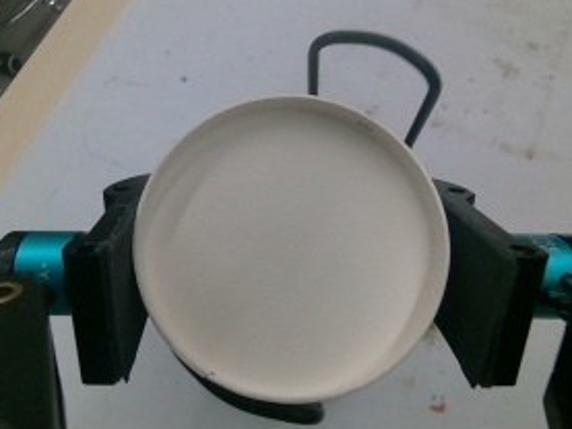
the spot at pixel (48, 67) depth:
0.402 meters
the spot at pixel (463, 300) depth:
0.091 meters
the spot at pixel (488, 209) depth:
0.328 meters
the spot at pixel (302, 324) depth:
0.085 meters
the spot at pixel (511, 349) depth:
0.082 meters
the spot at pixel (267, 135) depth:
0.090 meters
